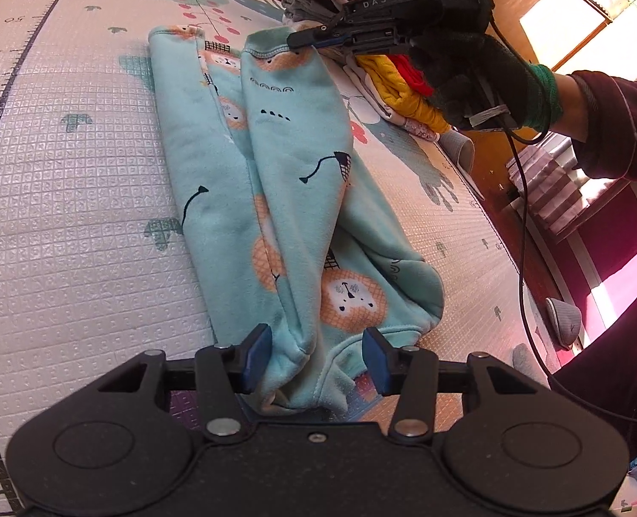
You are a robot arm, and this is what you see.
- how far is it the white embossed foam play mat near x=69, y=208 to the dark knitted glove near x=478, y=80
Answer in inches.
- 12.9 inches.
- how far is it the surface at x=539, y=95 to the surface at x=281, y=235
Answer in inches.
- 10.6 inches.
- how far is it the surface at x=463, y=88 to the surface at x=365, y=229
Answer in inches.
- 6.4 inches.
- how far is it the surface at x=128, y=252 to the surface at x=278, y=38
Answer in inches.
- 9.9 inches.
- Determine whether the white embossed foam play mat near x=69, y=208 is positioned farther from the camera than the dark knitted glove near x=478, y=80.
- No.
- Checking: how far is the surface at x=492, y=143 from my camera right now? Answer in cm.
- 112.8 centimetres.
